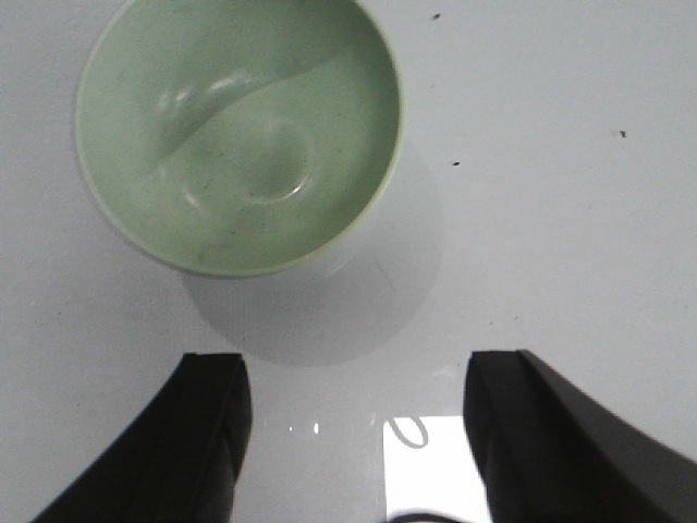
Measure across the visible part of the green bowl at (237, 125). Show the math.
Real size ≈ 13.1 cm
Edge pixels: (76, 138), (399, 138)
Size in pixels = 399 - 76 = 323 px
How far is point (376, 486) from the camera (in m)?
0.259
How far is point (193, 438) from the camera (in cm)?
8.4
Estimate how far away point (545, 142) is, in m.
0.288
